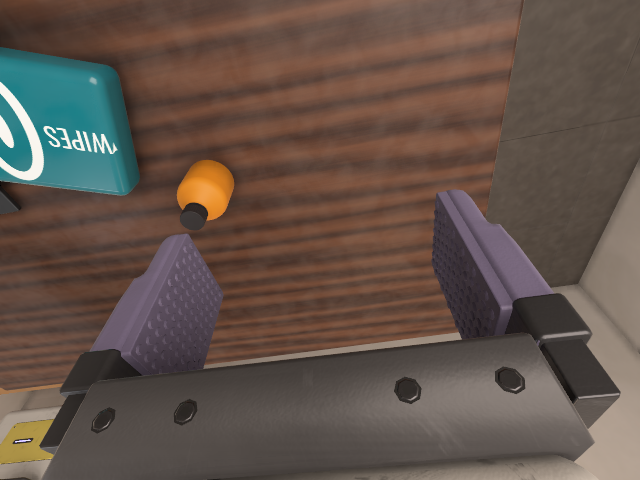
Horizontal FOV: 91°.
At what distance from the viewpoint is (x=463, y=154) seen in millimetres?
524

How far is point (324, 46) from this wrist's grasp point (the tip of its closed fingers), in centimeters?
39.0

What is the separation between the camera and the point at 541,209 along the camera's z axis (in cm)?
151.0

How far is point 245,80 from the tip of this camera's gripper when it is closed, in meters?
0.40

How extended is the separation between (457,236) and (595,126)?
1630 mm

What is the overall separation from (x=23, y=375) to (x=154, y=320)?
4.032 feet

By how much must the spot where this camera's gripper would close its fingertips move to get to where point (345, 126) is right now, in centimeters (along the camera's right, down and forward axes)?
(4.1, -17.9, 35.8)

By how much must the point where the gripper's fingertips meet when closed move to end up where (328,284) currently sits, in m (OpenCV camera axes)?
(0.021, 0.097, 0.585)

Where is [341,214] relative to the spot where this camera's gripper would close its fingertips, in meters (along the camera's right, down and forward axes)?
(0.042, -0.052, 0.463)

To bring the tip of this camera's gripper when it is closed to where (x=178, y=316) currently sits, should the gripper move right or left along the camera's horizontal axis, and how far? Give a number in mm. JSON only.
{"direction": "left", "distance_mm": 47}

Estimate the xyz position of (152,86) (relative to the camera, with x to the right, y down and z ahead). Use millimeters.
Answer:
(-236, -216, 446)

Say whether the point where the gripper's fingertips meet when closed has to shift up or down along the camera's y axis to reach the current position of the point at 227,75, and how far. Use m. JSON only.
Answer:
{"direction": "up", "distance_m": 0.232}

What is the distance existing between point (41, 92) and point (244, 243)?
0.36 metres

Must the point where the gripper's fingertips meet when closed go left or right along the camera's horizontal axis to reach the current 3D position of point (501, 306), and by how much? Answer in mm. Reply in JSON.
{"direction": "right", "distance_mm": 45}

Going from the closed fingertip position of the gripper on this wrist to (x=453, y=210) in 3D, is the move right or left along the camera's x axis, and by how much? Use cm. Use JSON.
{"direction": "right", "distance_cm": 4.6}

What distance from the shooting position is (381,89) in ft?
1.50

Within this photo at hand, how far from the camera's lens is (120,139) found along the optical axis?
448 millimetres

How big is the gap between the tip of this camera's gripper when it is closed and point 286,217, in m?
0.47

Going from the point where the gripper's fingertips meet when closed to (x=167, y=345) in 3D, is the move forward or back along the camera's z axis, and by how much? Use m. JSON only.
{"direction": "back", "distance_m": 0.030}

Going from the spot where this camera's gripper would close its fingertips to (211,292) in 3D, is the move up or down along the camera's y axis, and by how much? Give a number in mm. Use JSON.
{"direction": "down", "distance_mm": 19}
